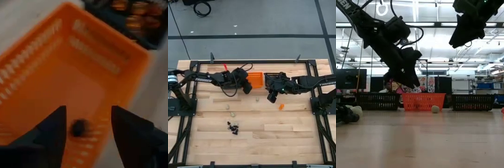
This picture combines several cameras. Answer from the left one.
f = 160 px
gap fingertips the small black trinket near (x=77, y=128): 6.3 cm.
